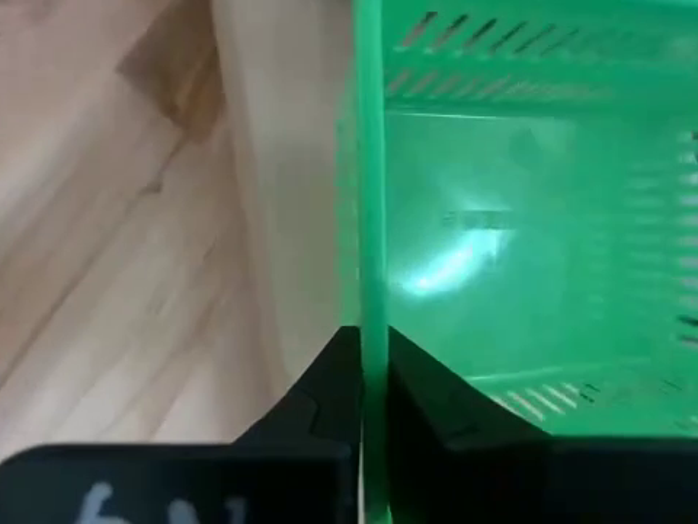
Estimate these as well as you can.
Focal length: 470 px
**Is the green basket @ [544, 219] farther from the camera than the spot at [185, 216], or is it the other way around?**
The green basket @ [544, 219].

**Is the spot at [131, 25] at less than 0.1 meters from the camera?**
No.

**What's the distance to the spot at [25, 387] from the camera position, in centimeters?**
About 14 centimeters.

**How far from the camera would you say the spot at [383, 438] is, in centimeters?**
About 8 centimeters.

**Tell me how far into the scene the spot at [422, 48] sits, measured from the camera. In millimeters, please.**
About 148 millimeters.

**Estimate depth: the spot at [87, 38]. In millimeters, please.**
About 154 millimeters.

